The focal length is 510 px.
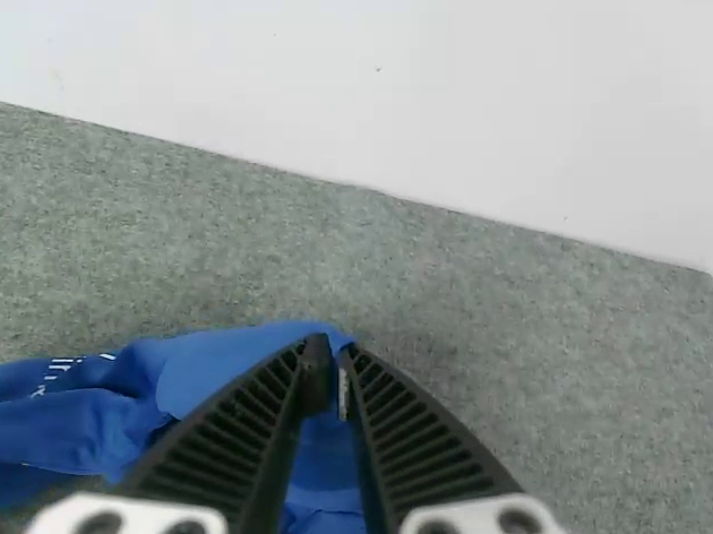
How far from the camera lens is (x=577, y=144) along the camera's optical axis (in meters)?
0.42

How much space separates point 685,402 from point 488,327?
197mm

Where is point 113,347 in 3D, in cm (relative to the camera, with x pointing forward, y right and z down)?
(36.2, -17.0, 5.7)

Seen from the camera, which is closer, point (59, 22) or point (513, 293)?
point (59, 22)

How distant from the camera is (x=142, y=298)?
1.259 ft

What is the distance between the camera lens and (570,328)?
0.47m

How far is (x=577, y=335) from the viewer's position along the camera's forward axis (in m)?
0.47

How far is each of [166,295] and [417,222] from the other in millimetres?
231

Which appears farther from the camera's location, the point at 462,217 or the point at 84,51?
the point at 462,217

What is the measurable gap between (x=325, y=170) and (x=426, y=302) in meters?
0.15

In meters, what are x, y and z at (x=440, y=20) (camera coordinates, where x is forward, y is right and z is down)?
(0.344, 0.057, -0.166)

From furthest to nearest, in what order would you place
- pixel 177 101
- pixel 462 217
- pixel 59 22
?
1. pixel 462 217
2. pixel 177 101
3. pixel 59 22

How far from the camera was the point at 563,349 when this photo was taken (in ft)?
1.50

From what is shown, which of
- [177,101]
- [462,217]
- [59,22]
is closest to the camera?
[59,22]

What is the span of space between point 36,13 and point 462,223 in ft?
1.26

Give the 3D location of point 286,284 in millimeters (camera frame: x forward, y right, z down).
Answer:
(419, -57, 14)

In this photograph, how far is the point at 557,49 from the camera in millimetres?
354

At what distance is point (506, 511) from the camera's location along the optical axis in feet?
0.24

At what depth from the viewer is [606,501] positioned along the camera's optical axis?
1.303 ft

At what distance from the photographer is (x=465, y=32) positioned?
350mm

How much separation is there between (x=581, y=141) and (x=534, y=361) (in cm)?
19.0

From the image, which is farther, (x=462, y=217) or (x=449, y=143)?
(x=462, y=217)

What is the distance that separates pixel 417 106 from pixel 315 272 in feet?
0.52
